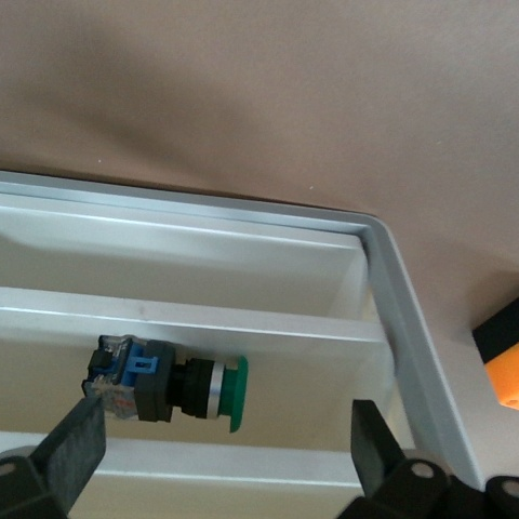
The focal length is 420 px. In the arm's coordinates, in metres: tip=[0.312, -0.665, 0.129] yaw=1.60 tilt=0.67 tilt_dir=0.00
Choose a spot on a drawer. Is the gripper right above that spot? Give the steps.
Drawer: pixel (397, 315)
Spot straight below the gripper: (227, 422)
Error right in the image ≈ 0.082 m
Error up in the image ≈ -0.008 m (measured parallel to the ground, though from here the point appears above the landing spot)
Image right, in the arm's axes = (cos(yaw), sin(yaw)) = (cos(1.60), sin(1.60)) = (-0.029, 1.000)
Image up, in the arm's axes = (-sin(yaw), cos(yaw)) = (-1.000, -0.029)
Move = error right × image right + error up × image up = 0.082 × (-0.029, 1.000) + (-0.008) × (-1.000, -0.029) = (0.006, 0.082) m
Target = tip + move = (0.312, -0.665) + (0.006, 0.082) = (0.318, -0.583) m
Length of the move = √(0.006² + 0.082²) = 0.082 m
Lined up (within 0.02 m)? 0.082 ≥ 0.02, so no
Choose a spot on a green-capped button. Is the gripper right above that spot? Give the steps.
Green-capped button: pixel (230, 391)
Spot straight below the gripper: (227, 422)
Error right in the image ≈ -0.003 m
Error up in the image ≈ -0.028 m (measured parallel to the ground, though from here the point appears above the landing spot)
Image right, in the arm's axes = (cos(yaw), sin(yaw)) = (cos(1.60), sin(1.60)) = (-0.029, 1.000)
Image up, in the arm's axes = (-sin(yaw), cos(yaw)) = (-1.000, -0.029)
Move = error right × image right + error up × image up = -0.003 × (-0.029, 1.000) + (-0.028) × (-1.000, -0.029) = (0.028, -0.002) m
Target = tip + move = (0.312, -0.665) + (0.028, -0.002) = (0.340, -0.667) m
Length of the move = √(0.028² + (-0.002)²) = 0.028 m
Lined up (within 0.02 m)? 0.028 ≥ 0.02, so no
